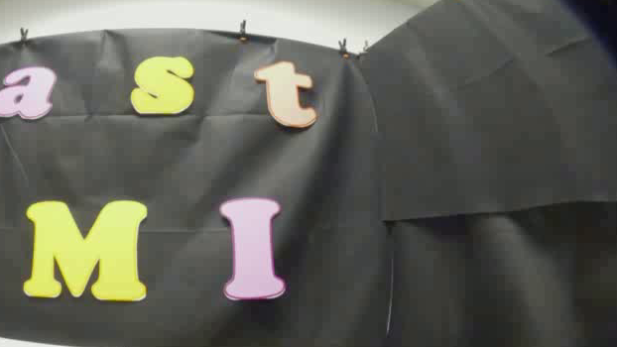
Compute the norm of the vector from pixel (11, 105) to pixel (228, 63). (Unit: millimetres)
About 753 millimetres
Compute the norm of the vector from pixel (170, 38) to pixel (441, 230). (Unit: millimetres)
About 1114 millimetres
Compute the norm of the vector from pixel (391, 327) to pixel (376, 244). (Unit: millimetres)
About 311 millimetres
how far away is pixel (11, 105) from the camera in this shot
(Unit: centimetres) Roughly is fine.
About 66 centimetres
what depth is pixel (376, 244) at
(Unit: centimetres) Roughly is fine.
About 100 centimetres
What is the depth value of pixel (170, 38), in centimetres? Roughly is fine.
About 99 centimetres
